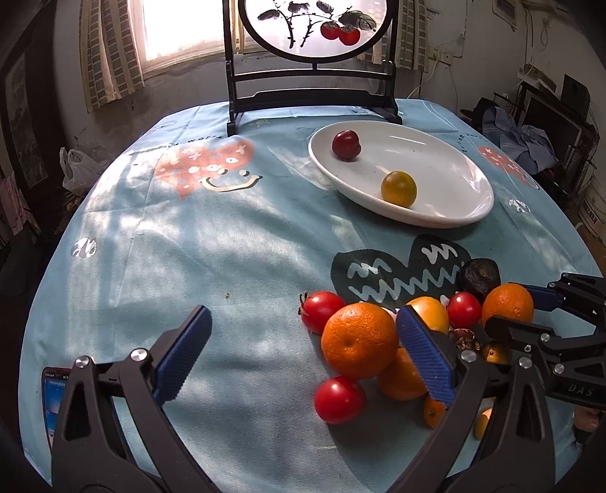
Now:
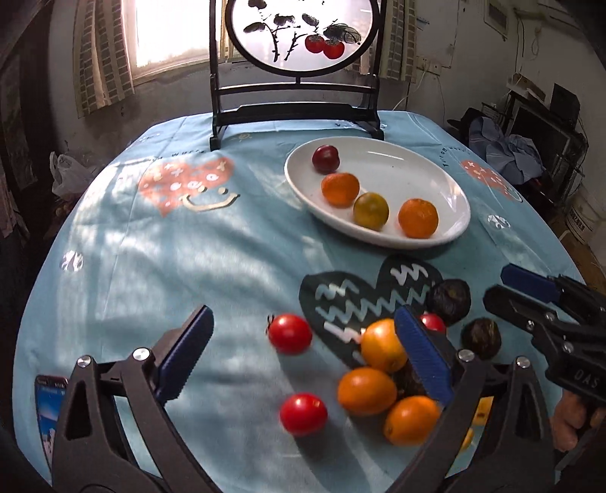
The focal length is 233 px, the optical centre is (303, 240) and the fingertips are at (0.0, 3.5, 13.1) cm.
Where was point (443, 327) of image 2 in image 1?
[477, 304]
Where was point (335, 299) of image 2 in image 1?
[369, 278]
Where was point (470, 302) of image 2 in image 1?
[500, 281]
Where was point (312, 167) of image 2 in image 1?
[334, 150]
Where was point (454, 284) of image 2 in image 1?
[484, 264]
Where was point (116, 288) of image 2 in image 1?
[131, 272]
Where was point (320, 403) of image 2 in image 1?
[358, 388]
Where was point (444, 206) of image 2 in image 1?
[467, 188]
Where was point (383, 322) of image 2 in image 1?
[419, 300]
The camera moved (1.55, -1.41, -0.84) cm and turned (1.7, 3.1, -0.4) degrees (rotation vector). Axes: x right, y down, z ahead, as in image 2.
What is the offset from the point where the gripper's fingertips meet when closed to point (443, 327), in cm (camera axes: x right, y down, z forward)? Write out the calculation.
Match in image 1: (477, 304)
Lens distortion: too large to triangulate
Depth by eye ≈ 15.1 cm
Right of the camera ≈ 11.2 cm
Down from the camera ≈ 6.9 cm
From the fingertips = (right, down, depth) − fingertips = (11.2, 6.9, 15.1) − (0.0, 3.5, 13.1) = (11.2, 3.4, 2.0) cm
Between the fingers? no
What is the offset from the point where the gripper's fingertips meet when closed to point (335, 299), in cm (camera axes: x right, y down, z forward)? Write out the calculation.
Match in image 1: (369, 278)
Lens distortion: small
Corrected for the turn = (369, 278) rotated by (-1.7, -3.1, 0.4) degrees = (356, 285)
Parallax in x = 356 − 335 = 21 px
Pixels from centre = 356 − 303 = 53 px
Depth = (focal length × move right − pixels from centre × move ahead) / parallax = (233 × 1.55 − 53 × (-0.84)) / 21 = (361.15 − (-44.52)) / 21 = 405.67 / 21 = 19.3 cm
Right of the camera ≈ 2.8 cm
Down from the camera ≈ 5.0 cm
From the fingertips = (right, down, depth) − fingertips = (2.8, 5.0, 19.3) − (0.0, 3.5, 13.1) = (2.8, 1.5, 6.2) cm
Between the fingers? no
